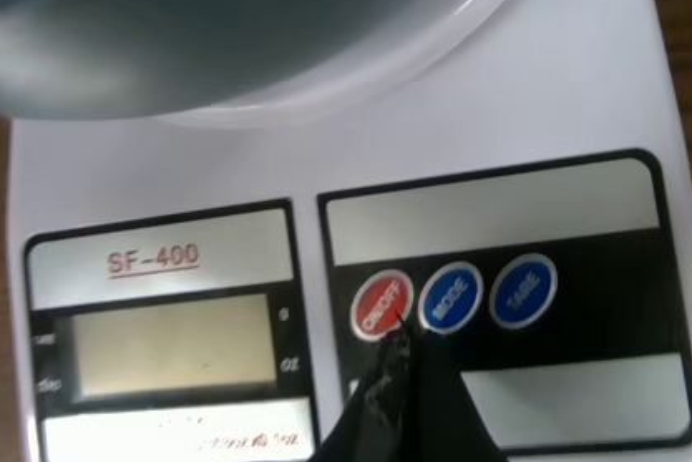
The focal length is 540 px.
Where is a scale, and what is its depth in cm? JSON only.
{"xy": [473, 208], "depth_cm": 10.8}
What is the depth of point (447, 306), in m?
0.107
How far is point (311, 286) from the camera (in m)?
0.113
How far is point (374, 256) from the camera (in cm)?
11.1
